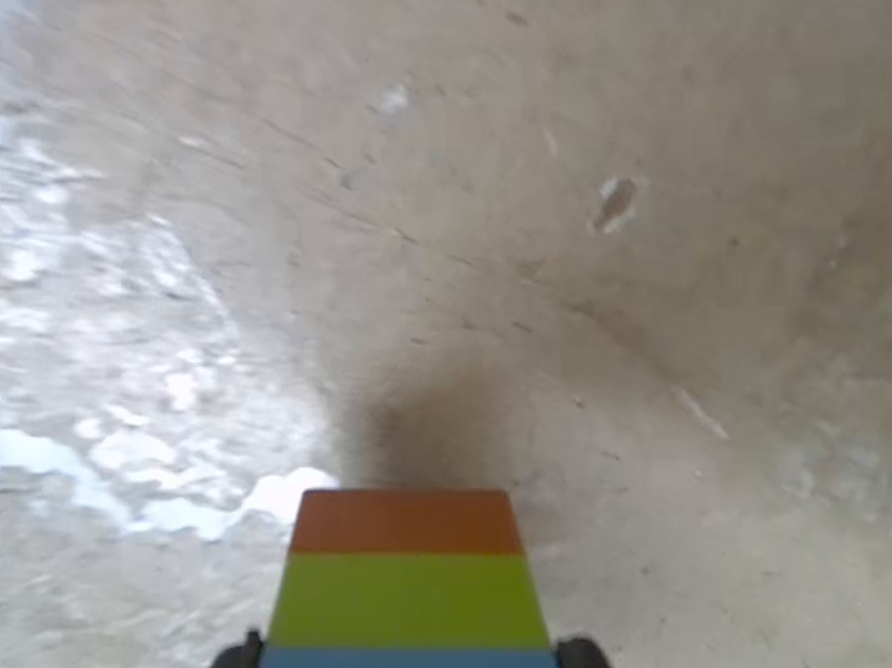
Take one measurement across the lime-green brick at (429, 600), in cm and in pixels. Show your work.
Actual size ~ 3.0 cm
Edges: (277, 600), (537, 600)
Size in pixels = 537 - 277 = 260 px
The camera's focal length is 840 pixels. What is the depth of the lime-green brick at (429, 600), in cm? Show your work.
Distance = focal length * actual size / size in pixels = 840 * 3.0 / 260 = 9.7 cm
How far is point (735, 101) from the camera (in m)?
0.13
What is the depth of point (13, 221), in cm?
13.8
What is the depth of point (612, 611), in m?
0.15
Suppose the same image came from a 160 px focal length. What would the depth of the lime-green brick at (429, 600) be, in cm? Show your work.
Distance = focal length * actual size / size in pixels = 160 * 3.0 / 260 = 1.8 cm
